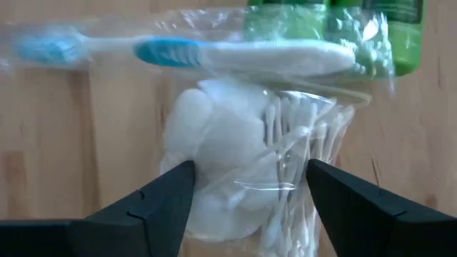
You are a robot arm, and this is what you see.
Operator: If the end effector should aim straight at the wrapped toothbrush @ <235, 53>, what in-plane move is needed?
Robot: 0.009 meters to the left, 0.051 meters up
